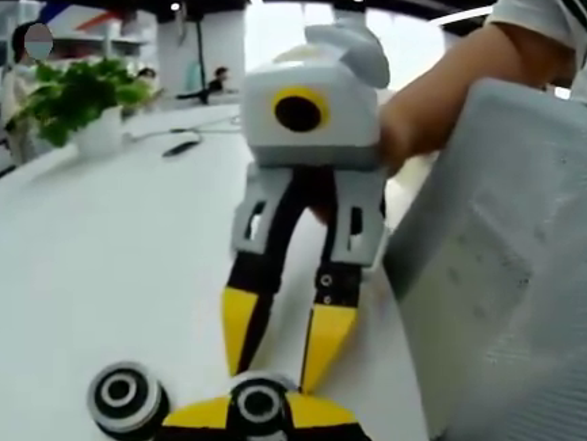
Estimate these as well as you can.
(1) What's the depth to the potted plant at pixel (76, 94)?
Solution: 501 millimeters
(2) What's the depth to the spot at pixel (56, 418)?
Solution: 90 millimeters
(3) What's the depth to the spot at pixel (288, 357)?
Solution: 154 millimeters
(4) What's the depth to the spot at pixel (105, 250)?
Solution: 244 millimeters
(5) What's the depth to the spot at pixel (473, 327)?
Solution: 160 millimeters
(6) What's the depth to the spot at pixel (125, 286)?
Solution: 199 millimeters
